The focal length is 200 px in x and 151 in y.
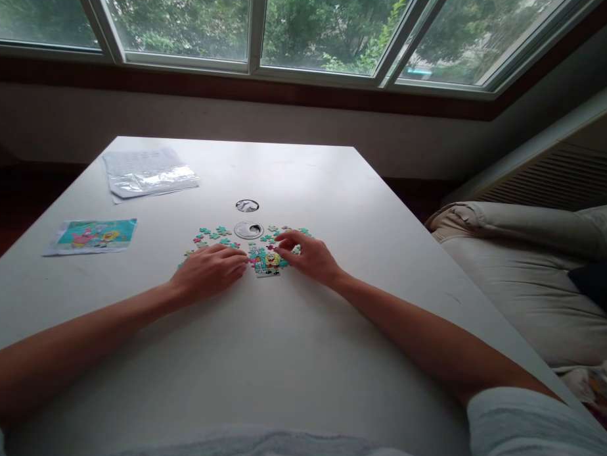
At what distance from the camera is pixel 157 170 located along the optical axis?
20.55 inches

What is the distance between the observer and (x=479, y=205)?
131.2cm

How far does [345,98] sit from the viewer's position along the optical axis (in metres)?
1.50

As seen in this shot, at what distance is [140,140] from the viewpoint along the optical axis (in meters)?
0.62

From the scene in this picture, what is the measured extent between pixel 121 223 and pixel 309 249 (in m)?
0.42

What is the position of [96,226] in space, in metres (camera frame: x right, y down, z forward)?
(-0.454, -0.003, 0.364)

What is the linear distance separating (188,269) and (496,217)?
1470 millimetres

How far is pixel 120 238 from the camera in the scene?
1.184 feet

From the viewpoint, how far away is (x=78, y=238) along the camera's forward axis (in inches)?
13.20

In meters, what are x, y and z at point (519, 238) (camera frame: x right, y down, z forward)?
(1.051, 0.068, 1.297)

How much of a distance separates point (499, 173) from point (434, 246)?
177.5 cm

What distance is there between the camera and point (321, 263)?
1.144 feet

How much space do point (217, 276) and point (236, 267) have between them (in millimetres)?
42

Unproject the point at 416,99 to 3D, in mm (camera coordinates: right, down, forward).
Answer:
(729, -1147, 1567)

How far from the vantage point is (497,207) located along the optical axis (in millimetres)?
1282

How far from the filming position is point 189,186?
20.45 inches
